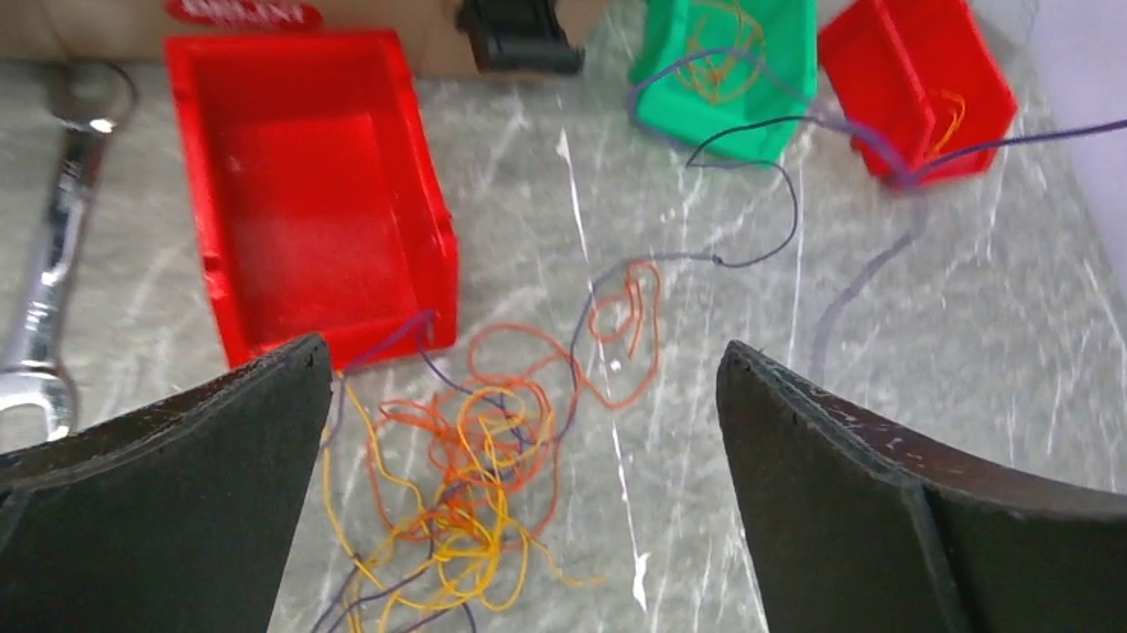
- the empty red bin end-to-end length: 18 centimeters.
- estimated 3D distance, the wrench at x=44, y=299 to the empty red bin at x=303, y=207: 14 centimeters.
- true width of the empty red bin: 12 centimeters.
